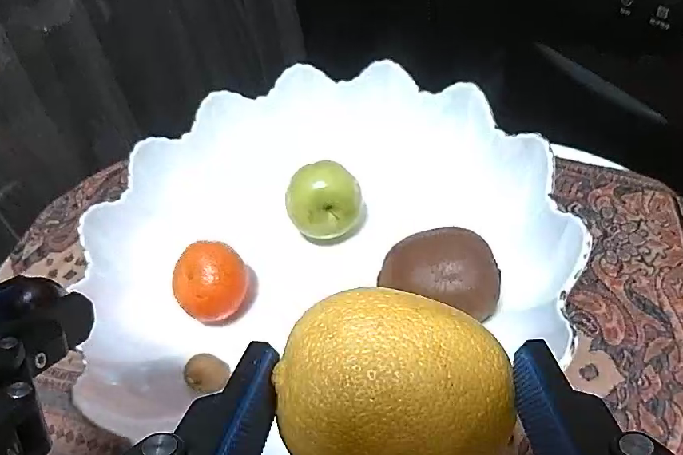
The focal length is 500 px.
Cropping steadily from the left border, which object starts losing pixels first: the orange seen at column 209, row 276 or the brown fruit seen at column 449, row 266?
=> the orange
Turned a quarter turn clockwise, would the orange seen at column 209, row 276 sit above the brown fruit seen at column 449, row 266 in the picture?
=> yes
